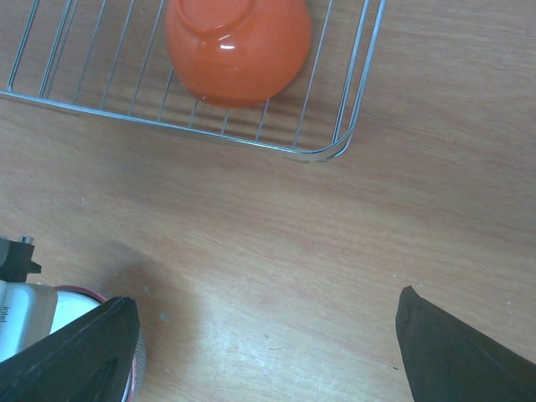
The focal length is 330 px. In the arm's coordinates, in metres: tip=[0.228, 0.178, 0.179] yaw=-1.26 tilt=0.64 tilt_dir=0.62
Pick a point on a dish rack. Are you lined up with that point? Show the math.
Dish rack: at (90, 58)
Where the gripper would land if lowered straight down: (316, 273)
Error right in the image ≈ -0.224 m
Error up in the image ≈ 0.211 m
Image right, in the arm's axes = (cos(yaw), sin(yaw)) = (cos(-1.26), sin(-1.26)) = (0.306, -0.952)
Image up, in the arm's axes = (-sin(yaw), cos(yaw)) = (0.952, 0.306)
Move = error right × image right + error up × image up = -0.224 × (0.306, -0.952) + 0.211 × (0.952, 0.306) = (0.132, 0.278) m
New position = tip + move = (0.228, 0.178) + (0.132, 0.278) = (0.360, 0.456) m
Distance to move = √(0.132² + 0.278²) = 0.308 m
Lined up (within 0.02 m)? 0.308 ≥ 0.02, so no
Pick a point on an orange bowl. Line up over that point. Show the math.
Orange bowl: at (237, 50)
Where the gripper would land if lowered straight down: (316, 273)
Error right in the image ≈ -0.043 m
Error up in the image ≈ 0.150 m
Image right, in the arm's axes = (cos(yaw), sin(yaw)) = (cos(-1.26), sin(-1.26)) = (0.306, -0.952)
Image up, in the arm's axes = (-sin(yaw), cos(yaw)) = (0.952, 0.306)
Move = error right × image right + error up × image up = -0.043 × (0.306, -0.952) + 0.150 × (0.952, 0.306) = (0.130, 0.087) m
New position = tip + move = (0.228, 0.178) + (0.130, 0.087) = (0.358, 0.265) m
Distance to move = √(0.130² + 0.087²) = 0.156 m
Lined up before the move (within 0.02 m)? 0.156 ≥ 0.02, so no
